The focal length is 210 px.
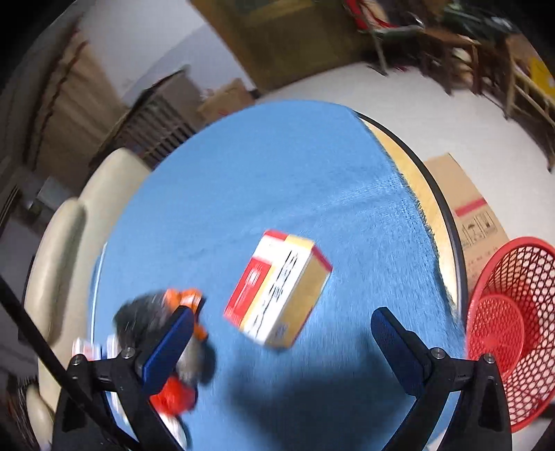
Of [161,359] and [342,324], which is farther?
[342,324]

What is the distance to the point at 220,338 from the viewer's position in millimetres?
209

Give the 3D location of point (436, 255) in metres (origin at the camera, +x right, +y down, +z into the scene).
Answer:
(0.143, 0.010, 0.157)

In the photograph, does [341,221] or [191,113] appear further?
[191,113]

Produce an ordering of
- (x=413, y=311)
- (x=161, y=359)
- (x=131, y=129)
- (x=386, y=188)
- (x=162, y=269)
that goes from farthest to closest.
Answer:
(x=131, y=129) → (x=162, y=269) → (x=386, y=188) → (x=413, y=311) → (x=161, y=359)

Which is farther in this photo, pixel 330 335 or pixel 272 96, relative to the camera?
pixel 272 96

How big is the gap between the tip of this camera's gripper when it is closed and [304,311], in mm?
51

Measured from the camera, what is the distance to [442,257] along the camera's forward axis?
0.153 meters

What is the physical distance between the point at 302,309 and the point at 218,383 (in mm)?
126

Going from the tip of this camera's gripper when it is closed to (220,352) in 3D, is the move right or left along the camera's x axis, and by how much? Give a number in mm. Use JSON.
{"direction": "left", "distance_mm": 65}

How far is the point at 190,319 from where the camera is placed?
0.348 feet

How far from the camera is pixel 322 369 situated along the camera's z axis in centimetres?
15.5

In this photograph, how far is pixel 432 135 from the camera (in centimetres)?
96.9

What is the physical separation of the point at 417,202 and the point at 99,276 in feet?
2.425

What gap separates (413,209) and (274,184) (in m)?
0.188

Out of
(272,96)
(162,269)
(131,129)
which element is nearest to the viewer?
(162,269)

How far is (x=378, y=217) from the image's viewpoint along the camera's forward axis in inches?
7.98

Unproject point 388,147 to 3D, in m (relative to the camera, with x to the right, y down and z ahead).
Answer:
(0.146, -0.130, 0.240)

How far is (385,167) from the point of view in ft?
0.750

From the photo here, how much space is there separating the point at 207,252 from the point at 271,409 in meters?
0.214

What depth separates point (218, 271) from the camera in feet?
0.845

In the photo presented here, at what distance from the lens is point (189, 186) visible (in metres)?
0.411

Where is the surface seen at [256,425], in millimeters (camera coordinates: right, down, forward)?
(-23, 170, 145)

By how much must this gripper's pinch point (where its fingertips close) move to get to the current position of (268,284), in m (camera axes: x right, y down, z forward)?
(-0.010, -0.006, 0.028)

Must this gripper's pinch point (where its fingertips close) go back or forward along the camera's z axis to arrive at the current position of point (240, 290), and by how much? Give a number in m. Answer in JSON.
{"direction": "forward", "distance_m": 0.035}

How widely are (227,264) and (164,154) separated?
2168mm

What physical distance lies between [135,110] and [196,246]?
1.996 metres
